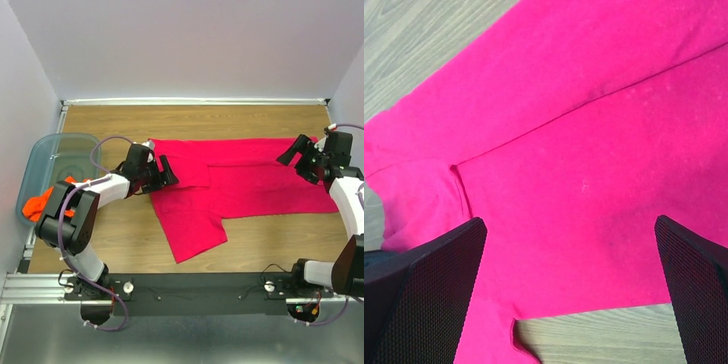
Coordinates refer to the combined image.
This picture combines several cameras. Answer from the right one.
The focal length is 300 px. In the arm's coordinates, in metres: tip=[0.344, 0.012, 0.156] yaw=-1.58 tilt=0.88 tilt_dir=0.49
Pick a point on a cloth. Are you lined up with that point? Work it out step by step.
Cloth: pixel (639, 151)
Spot straight below the gripper: (652, 187)
Offset right in the picture: about -0.012 m
Offset up in the picture: about 0.031 m
Picture right, in the arm's axes = (cos(yaw), sin(yaw)) = (cos(-1.58), sin(-1.58)) = (-0.009, -1.000)
Picture up, in the arm's axes = (-sin(yaw), cos(yaw)) = (1.000, -0.009)
Move = offset right * picture right + offset up * picture up = -0.012 * (-0.009, -1.000) + 0.031 * (1.000, -0.009) = (0.031, 0.012) m
New position = tip + move = (0.344, 0.012) + (0.031, 0.012) = (0.375, 0.024) m
Distance to move = sqrt(0.031^2 + 0.012^2) = 0.033 m
Lined up (within 0.02 m)? 0.033 >= 0.02, so no
